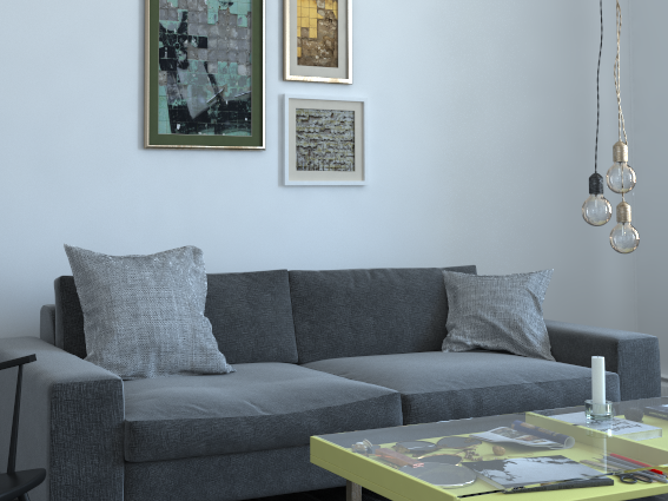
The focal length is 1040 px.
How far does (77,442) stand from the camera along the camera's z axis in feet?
9.80

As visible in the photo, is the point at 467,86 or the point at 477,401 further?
the point at 467,86

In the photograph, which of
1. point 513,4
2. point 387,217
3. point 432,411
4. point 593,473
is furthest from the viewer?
point 593,473

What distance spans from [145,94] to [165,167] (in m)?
0.32

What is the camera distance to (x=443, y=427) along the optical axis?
10.9 m

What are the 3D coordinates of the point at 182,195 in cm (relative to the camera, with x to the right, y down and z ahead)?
(-64, -23, 434)

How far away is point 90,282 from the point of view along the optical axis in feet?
11.8

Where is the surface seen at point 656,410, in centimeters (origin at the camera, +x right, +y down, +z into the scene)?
(292, 143, 985)

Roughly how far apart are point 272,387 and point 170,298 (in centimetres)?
48

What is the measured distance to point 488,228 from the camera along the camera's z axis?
16.9 feet

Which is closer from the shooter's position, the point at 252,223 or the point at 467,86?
the point at 252,223

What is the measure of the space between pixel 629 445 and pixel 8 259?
275 inches

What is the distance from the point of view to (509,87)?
5.19 metres

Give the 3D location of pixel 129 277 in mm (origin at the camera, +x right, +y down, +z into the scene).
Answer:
(-716, 95, 3614)

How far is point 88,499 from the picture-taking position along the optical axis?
9.89ft

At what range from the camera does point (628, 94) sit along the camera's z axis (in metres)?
5.59

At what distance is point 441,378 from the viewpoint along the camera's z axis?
145 inches

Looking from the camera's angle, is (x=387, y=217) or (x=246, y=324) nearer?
(x=246, y=324)

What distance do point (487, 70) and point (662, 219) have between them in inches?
48.3

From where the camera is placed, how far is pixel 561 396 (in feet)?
12.6

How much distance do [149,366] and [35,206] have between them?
92cm

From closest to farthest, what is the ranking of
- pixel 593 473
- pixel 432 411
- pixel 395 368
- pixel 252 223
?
pixel 432 411, pixel 395 368, pixel 252 223, pixel 593 473

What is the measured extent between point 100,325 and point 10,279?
68cm
